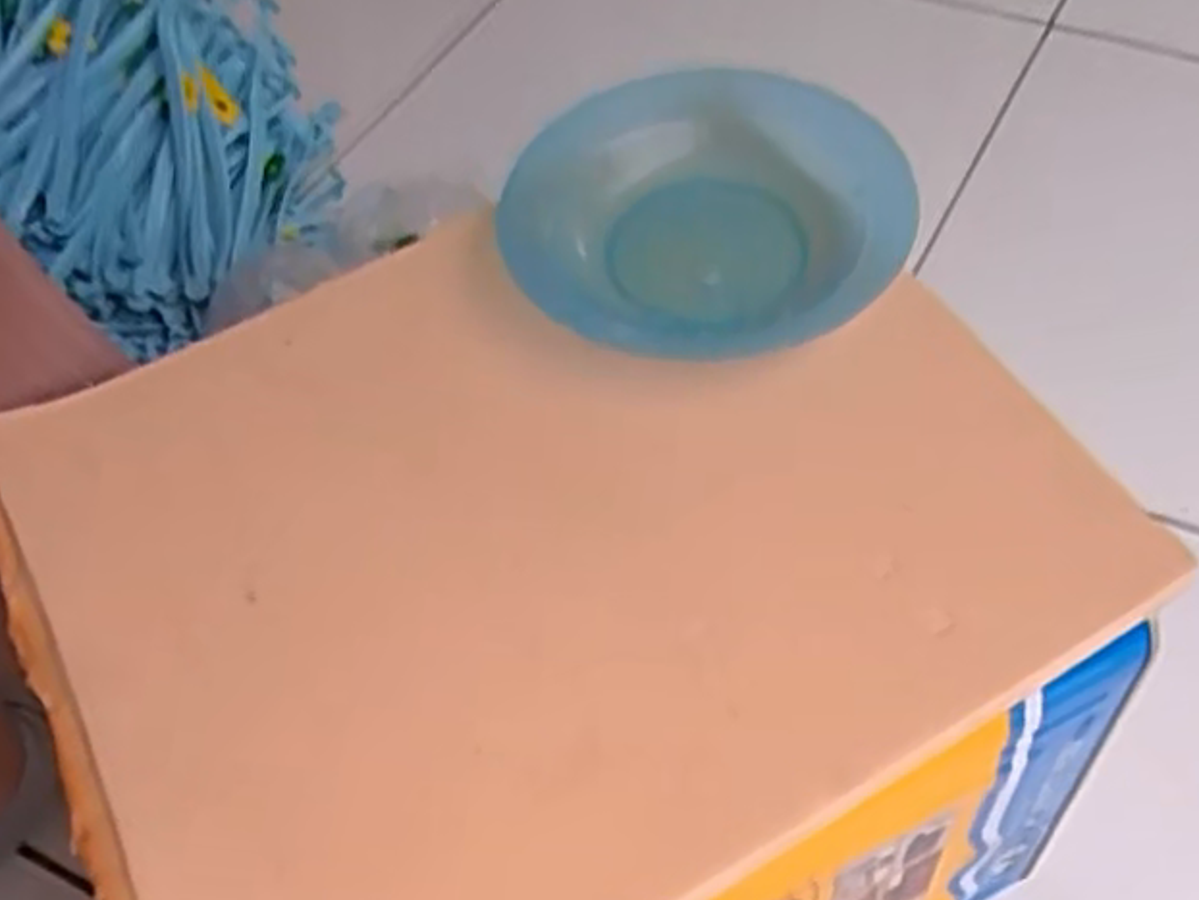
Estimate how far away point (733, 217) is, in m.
0.383
